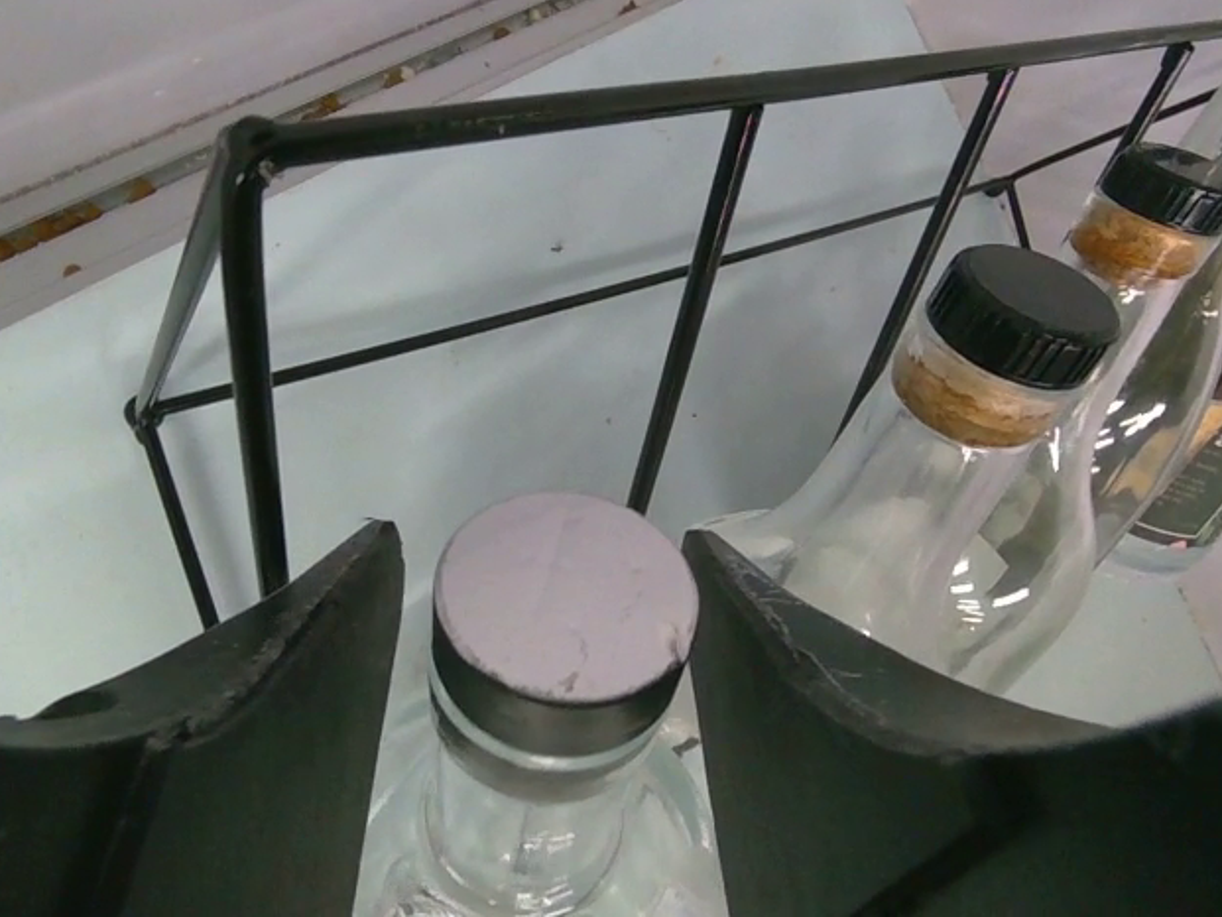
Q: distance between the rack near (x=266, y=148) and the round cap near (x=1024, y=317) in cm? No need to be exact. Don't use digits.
eleven centimetres
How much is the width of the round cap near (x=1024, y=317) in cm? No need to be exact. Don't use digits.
three centimetres
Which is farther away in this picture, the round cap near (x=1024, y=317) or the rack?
the round cap
